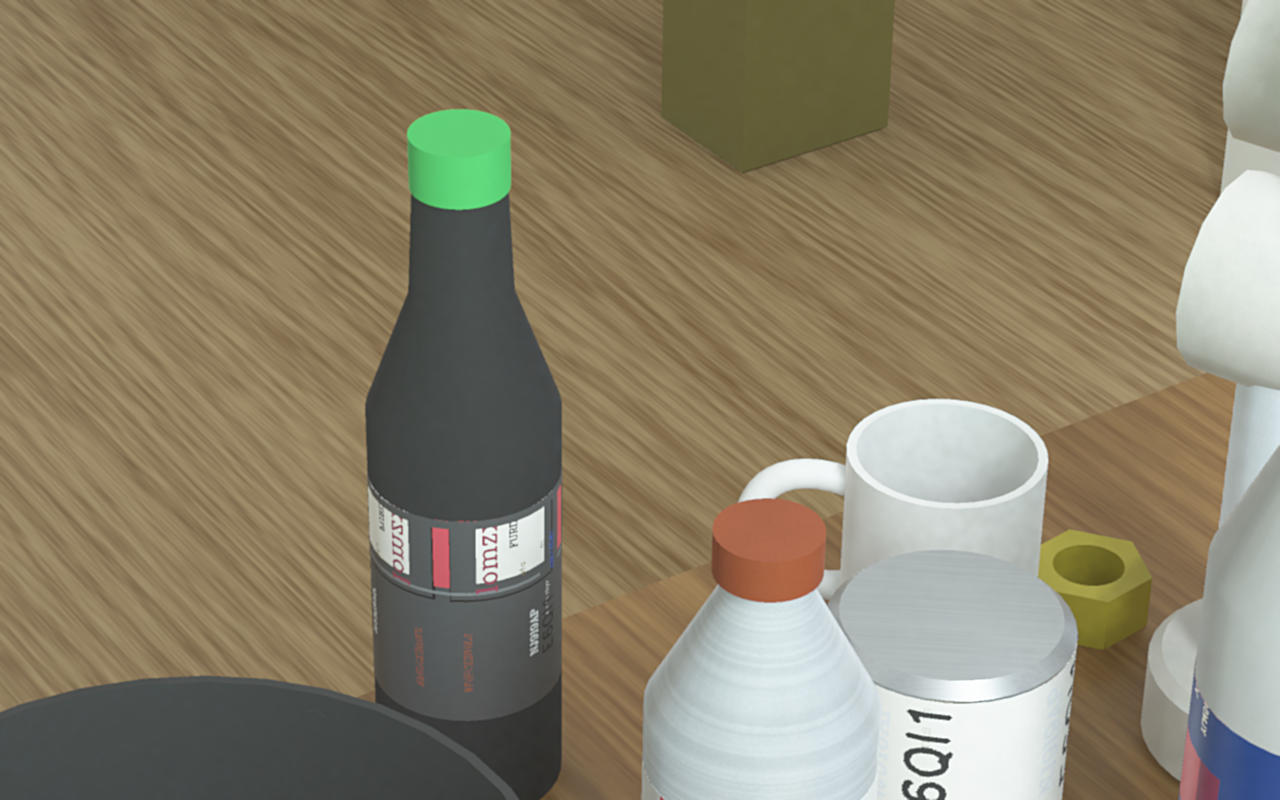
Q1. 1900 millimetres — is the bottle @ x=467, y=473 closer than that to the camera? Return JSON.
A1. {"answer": true}

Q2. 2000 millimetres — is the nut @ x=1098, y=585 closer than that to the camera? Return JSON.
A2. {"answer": true}

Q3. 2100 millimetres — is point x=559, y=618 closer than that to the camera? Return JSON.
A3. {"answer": true}

